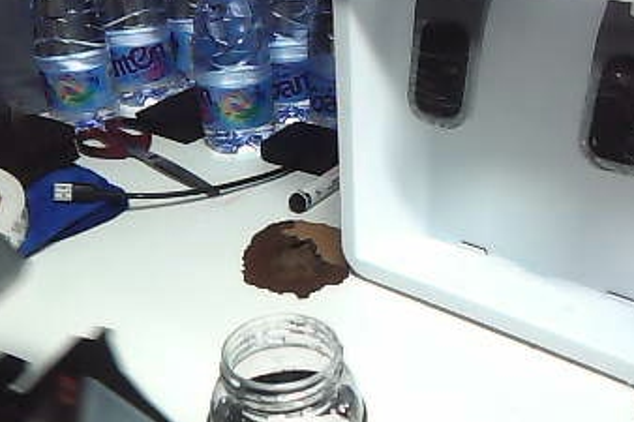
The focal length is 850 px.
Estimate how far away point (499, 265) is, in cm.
57.1
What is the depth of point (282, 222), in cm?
67.1
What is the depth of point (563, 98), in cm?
46.7
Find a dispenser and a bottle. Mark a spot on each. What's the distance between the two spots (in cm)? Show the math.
Dispenser: at (612, 74), depth ≈ 41.7 cm
Bottle: at (229, 27), depth ≈ 72.4 cm
Difference across the image ≈ 25.4 cm
Depth difference = 72.4 - 41.7 = 30.7 cm
Straight-line distance = √(difference across the image² + depth difference²) = √(25.4² + 30.7²) = 39.8 cm
